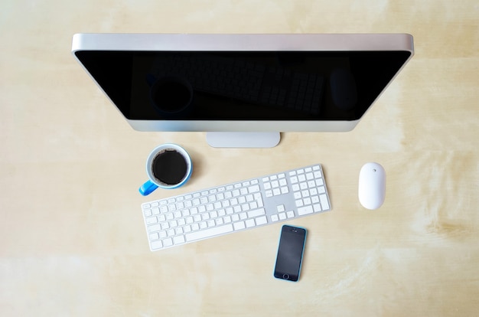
**Ignoring perspective, which is bigger, the white keyboard or the spacebar key @ x=209, y=233? Reply in plain English.**
The white keyboard is bigger in reality.

**longest dimension the smartphone
Report lengths in m. Reply in plain English.**
Somewhere around 0.12 meters.

**How wide should I open the fingers to get around the white wireless mouse, in m? Reply in plain English.**
0.06 meters or so.

**Give your best guess for how wide the smartphone is. Report lengths in m. Reply in plain English.**
It measures about 0.06 meters.

**What length does the white wireless mouse have, in m? Reply in plain English.**
I'd guess 0.11 meters.

**Guess how far the smartphone is from the lens. Report lengths in m. Reply in plain English.**
1.29 meters.

